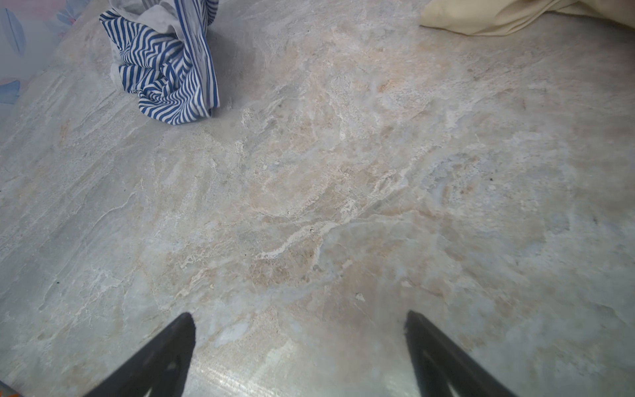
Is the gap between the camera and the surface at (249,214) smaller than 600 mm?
yep
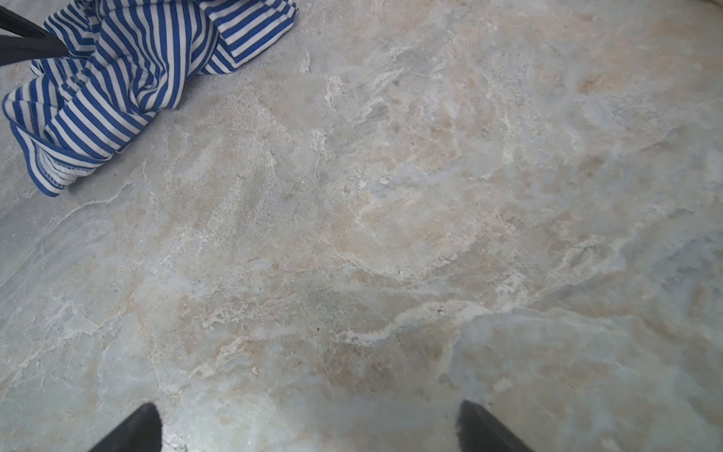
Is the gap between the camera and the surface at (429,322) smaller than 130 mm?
nope
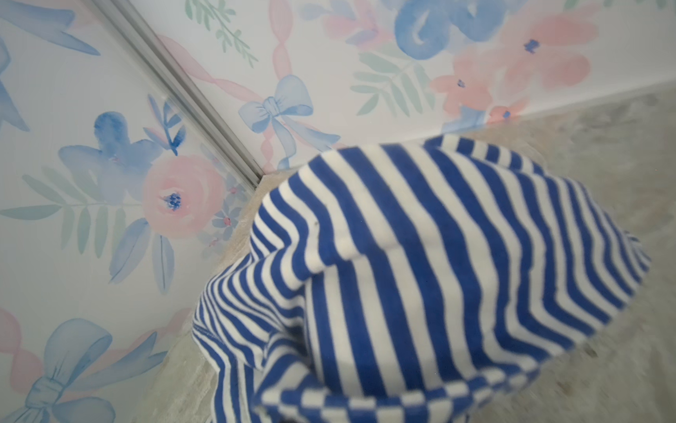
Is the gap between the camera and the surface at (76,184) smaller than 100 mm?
nope
